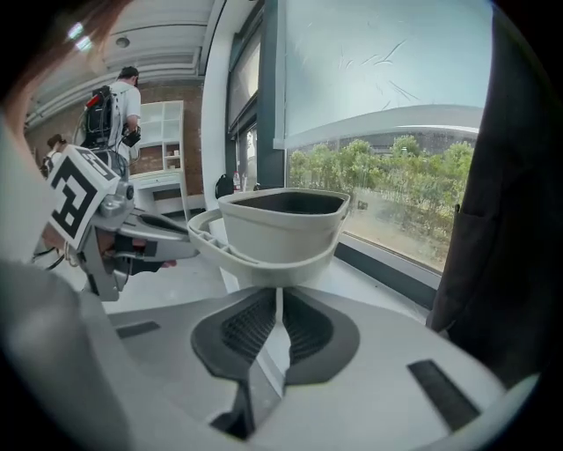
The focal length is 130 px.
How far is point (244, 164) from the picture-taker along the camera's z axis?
1260 mm

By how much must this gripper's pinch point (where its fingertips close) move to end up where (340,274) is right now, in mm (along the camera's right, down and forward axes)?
(161, 78, 202)

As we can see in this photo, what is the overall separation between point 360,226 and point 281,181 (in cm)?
42.3

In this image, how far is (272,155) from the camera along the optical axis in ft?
1.920

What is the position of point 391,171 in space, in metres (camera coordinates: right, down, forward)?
(0.298, -0.138, 0.283)

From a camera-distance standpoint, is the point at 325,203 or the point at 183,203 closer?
the point at 325,203

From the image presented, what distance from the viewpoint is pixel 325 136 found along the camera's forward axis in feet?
1.285

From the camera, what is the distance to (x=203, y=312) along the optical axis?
60mm

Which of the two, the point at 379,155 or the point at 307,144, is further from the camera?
the point at 307,144

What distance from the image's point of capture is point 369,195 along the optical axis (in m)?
0.350

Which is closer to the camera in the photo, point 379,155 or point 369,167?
point 379,155

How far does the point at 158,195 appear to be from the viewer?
170.0 cm

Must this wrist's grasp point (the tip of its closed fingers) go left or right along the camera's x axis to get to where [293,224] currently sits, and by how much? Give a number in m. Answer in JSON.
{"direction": "right", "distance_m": 0.019}

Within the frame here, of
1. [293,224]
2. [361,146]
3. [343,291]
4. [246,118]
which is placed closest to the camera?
[293,224]

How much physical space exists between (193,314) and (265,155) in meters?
0.631

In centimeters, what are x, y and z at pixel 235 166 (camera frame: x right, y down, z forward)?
(-47.3, -59.0, 130.6)

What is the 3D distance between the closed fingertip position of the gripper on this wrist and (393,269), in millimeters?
285

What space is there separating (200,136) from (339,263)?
264.9cm

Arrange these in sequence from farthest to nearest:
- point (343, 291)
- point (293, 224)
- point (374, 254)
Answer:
point (374, 254) > point (343, 291) > point (293, 224)

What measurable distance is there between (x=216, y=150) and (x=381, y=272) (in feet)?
5.157

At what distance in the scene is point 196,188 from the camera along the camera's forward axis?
2076 millimetres

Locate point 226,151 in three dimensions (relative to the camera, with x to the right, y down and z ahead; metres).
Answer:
(-0.562, -0.752, 1.242)

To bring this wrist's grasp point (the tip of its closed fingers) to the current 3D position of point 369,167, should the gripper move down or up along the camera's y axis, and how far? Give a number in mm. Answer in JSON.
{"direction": "up", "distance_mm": 215}

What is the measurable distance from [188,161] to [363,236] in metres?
2.566

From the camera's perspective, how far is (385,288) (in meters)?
0.237

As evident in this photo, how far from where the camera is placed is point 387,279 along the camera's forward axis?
0.240 metres

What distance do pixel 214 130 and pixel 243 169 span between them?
522 mm
